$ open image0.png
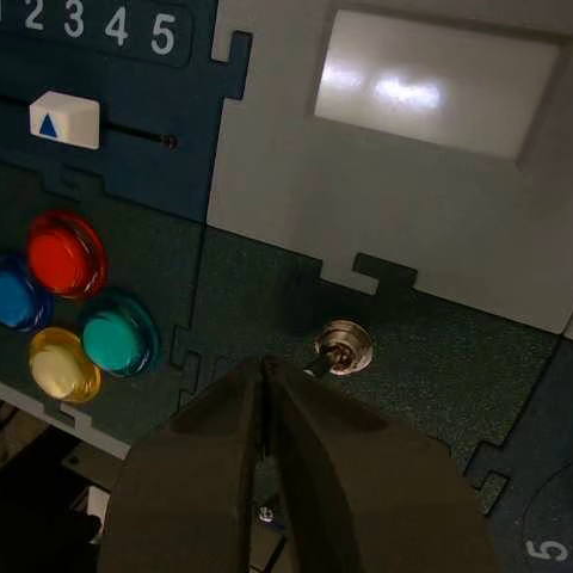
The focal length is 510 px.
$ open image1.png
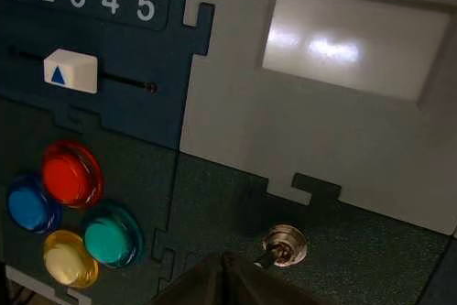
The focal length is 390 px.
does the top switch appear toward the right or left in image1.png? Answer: left
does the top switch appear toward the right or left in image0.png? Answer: left
